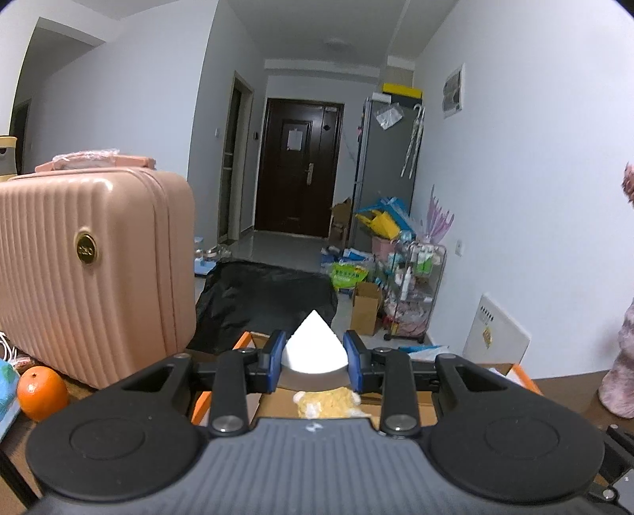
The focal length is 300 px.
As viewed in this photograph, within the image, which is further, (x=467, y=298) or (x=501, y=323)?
(x=467, y=298)

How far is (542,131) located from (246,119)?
3.53 meters

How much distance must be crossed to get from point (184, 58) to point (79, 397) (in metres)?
2.75

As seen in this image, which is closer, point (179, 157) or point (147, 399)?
point (147, 399)

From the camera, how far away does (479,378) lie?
3.13 inches

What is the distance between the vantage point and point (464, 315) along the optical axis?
1.39 meters

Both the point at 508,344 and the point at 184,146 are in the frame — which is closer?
the point at 508,344

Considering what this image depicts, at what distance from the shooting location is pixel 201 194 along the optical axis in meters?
2.65

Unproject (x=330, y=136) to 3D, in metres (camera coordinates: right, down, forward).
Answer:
(0.220, -1.960, 4.218)

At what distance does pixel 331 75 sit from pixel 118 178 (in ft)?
14.93

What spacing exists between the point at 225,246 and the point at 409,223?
94.69 inches

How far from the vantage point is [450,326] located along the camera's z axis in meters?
1.54

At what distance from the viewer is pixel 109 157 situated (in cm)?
24.9

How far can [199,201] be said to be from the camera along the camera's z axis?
2.64 meters

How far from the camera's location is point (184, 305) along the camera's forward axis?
31.6 cm

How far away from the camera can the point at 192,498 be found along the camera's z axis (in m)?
0.04

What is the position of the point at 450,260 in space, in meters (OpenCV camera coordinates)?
(0.820, -0.025, 1.680)

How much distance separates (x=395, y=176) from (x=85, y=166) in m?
2.70

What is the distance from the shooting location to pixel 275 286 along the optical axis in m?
1.06

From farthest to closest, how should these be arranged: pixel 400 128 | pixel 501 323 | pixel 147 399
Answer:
pixel 400 128, pixel 501 323, pixel 147 399

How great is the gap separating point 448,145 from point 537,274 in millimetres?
1315

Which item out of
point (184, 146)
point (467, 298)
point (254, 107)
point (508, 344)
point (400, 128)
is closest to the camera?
point (508, 344)

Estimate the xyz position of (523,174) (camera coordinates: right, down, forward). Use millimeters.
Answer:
(844, -369, 946)
